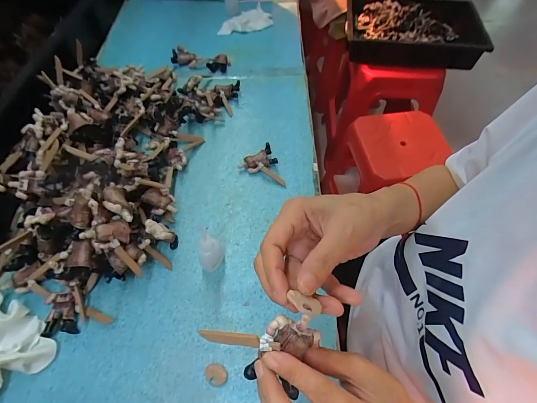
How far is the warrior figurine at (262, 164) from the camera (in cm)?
48.0
